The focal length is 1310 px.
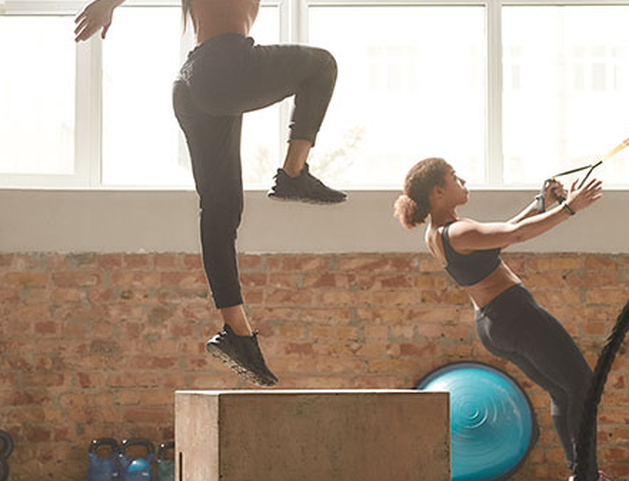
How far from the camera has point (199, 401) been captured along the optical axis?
430cm

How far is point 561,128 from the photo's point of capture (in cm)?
702

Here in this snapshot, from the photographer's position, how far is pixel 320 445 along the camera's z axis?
413 centimetres

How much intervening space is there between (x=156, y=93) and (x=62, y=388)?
1630 mm

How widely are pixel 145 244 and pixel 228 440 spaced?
9.13ft

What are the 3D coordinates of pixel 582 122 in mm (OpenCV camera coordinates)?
(1441, -634, 7016)

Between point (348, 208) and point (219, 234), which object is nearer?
point (219, 234)

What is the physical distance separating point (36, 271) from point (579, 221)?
279 cm

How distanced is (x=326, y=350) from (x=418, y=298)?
21.0 inches

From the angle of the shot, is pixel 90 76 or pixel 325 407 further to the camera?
pixel 90 76

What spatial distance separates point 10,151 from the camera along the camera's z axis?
7031 millimetres

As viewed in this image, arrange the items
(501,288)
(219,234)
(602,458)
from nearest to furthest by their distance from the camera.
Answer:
(219,234), (501,288), (602,458)

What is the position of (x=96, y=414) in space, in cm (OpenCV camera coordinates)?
(-110, 88, 670)

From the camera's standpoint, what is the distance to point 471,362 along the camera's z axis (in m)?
6.60

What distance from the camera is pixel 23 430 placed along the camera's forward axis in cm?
670

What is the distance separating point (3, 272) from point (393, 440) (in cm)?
319

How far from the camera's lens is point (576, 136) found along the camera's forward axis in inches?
276

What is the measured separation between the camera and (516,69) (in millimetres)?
7029

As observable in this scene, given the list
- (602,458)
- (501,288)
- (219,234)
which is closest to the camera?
(219,234)

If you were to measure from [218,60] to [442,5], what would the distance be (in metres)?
3.39

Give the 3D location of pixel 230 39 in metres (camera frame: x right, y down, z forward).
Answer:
(-0.25, -0.60, 3.87)

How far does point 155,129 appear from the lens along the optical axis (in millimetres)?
7029

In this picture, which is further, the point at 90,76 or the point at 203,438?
the point at 90,76
